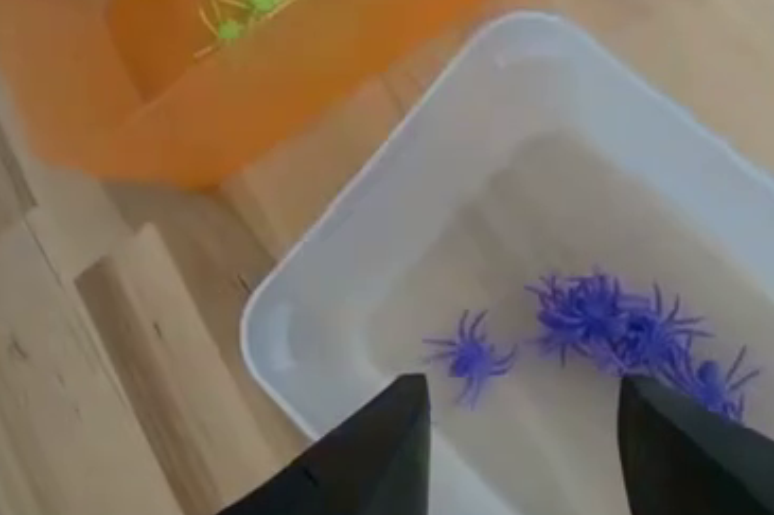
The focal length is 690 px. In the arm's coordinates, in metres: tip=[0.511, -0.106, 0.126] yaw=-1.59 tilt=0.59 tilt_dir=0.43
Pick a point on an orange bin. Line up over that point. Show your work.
Orange bin: at (329, 73)
Where the gripper would land: (607, 398)
Error right in the picture ≈ -0.091 m
Error up in the picture ≈ 0.113 m
Picture right, in the arm's axes = (cos(yaw), sin(yaw)) = (cos(-1.59), sin(-1.59)) = (-0.019, -1.000)
Picture up, in the arm's axes = (-sin(yaw), cos(yaw)) = (1.000, -0.019)
Move = error right × picture right + error up × picture up = -0.091 × (-0.019, -1.000) + 0.113 × (1.000, -0.019) = (0.115, 0.089) m
New position = tip + move = (0.511, -0.106) + (0.115, 0.089) = (0.626, -0.017) m
Distance to move = √(0.115² + 0.089²) = 0.145 m
Lined up to begin with (within 0.02 m)? 0.145 ≥ 0.02, so no
